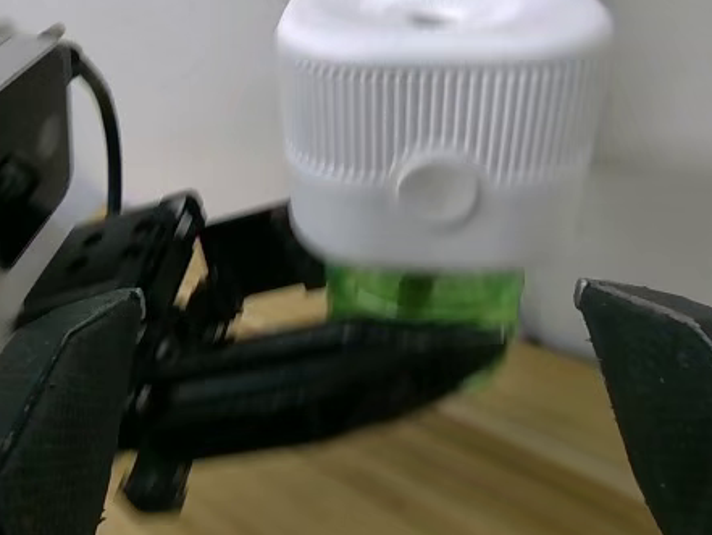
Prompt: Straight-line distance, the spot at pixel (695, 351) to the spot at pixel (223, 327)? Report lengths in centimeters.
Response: 12.6 centimeters

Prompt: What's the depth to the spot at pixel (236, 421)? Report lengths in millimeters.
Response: 124 millimeters

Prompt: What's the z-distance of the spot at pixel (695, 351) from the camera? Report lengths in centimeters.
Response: 7.8 centimeters

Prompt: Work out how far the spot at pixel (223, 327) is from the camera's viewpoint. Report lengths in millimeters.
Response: 177 millimeters

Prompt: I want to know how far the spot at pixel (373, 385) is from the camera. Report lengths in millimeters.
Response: 120 millimeters

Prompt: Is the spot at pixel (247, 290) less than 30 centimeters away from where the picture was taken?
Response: Yep

